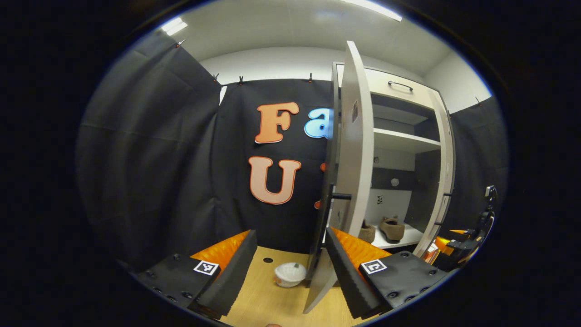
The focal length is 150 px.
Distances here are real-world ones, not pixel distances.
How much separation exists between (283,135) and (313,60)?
2.696 feet

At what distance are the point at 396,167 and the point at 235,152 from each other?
0.978m

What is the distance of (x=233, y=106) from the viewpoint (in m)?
0.924

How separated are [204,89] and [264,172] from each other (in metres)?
0.778

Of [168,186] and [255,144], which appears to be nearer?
[168,186]

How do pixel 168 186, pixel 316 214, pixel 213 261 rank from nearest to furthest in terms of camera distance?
pixel 213 261, pixel 168 186, pixel 316 214

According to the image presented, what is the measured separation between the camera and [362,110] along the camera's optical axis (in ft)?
0.551

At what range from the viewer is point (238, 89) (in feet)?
3.066

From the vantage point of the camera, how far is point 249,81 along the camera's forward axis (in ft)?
3.044

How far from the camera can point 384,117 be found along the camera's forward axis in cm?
60.4

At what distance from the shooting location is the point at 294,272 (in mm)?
493

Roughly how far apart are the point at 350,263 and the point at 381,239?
0.576 metres

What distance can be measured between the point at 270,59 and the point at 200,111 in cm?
80.8

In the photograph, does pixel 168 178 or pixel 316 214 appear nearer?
pixel 168 178

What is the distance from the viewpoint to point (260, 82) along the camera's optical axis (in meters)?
0.922

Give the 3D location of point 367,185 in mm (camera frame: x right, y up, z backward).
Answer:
(96, -27, -160)

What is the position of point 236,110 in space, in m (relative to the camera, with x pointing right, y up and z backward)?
(-0.383, 0.454, -0.924)

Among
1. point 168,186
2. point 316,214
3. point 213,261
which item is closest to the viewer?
point 213,261

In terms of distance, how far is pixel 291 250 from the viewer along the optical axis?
2.862 ft

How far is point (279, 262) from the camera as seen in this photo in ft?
2.479

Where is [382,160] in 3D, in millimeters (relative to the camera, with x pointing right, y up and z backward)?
(478, 36, -644)

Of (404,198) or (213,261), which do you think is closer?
(213,261)

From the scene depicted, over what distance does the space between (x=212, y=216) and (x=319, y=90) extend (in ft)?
3.960
